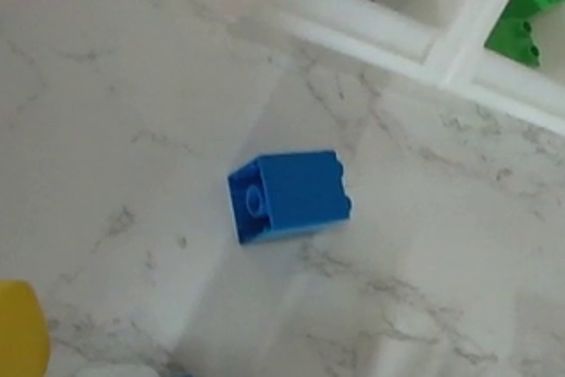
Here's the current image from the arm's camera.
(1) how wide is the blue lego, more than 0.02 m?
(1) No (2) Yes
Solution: 2
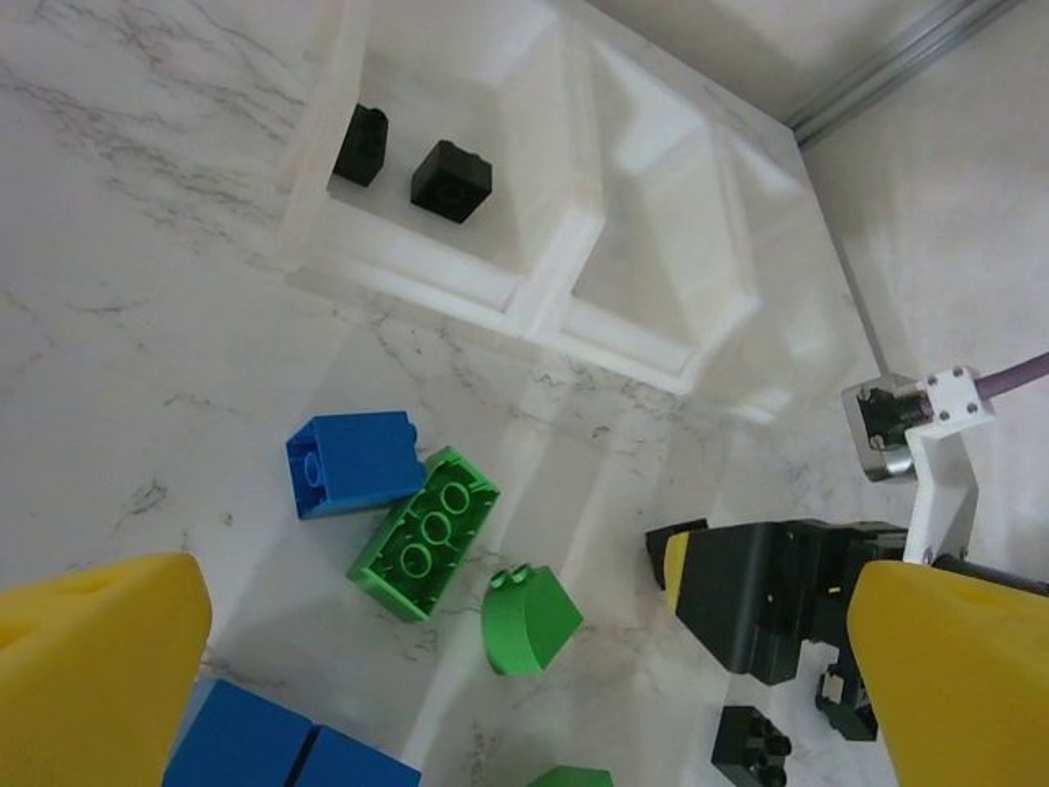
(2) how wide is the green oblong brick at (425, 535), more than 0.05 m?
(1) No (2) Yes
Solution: 1
